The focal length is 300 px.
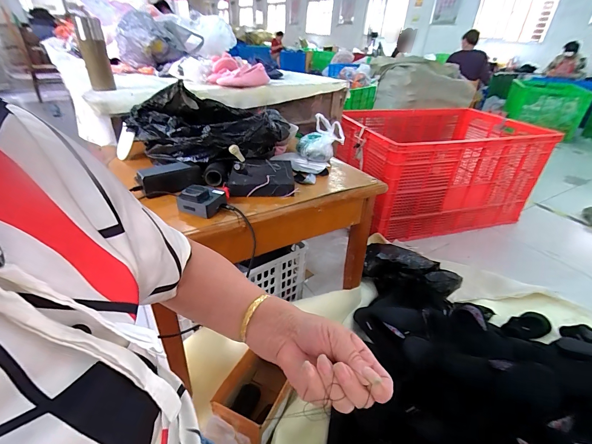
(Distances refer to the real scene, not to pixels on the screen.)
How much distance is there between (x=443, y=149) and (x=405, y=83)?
0.800 metres

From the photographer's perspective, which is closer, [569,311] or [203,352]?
[203,352]

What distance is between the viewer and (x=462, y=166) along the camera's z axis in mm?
1398

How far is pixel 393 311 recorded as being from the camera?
0.984 meters

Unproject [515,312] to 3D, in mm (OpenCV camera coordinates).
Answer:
(854, 353, 1176)

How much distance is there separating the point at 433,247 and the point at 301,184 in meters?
1.058

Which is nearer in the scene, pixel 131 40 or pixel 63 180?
pixel 63 180

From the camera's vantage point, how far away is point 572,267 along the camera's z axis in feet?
4.957

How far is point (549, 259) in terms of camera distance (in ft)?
5.102

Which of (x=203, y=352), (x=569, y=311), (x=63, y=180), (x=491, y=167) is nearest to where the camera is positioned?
(x=63, y=180)

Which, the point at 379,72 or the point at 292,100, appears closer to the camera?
the point at 292,100

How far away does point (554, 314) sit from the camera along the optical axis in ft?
3.827

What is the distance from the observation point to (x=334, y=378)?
27.6 cm

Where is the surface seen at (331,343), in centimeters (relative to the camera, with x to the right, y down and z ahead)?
(3.5, 11.9, 29.7)

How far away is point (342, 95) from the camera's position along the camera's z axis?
1.428m

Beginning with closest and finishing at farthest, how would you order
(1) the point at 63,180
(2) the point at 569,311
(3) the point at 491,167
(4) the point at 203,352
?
(1) the point at 63,180 → (4) the point at 203,352 → (2) the point at 569,311 → (3) the point at 491,167

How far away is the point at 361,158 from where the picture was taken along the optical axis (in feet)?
5.132

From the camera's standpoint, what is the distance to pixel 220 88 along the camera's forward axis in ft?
3.697

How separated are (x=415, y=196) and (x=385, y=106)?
3.275 ft

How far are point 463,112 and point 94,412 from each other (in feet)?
7.799

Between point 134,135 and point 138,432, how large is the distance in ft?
2.651

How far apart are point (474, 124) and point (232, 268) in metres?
2.252

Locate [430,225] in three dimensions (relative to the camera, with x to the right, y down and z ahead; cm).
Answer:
(70.7, 1.9, 158.3)
